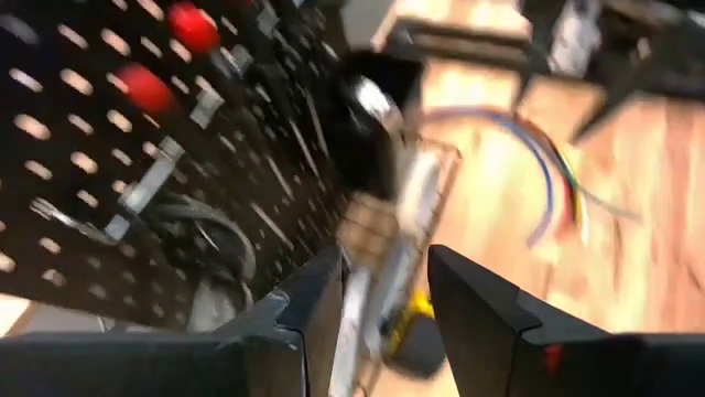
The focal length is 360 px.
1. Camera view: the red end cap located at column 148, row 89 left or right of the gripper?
left
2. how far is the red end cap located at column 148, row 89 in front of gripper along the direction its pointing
86 millimetres
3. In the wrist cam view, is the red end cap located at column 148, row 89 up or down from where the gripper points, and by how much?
up: 48 millimetres
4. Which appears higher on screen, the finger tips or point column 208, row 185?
point column 208, row 185
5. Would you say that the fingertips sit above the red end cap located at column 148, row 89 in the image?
no
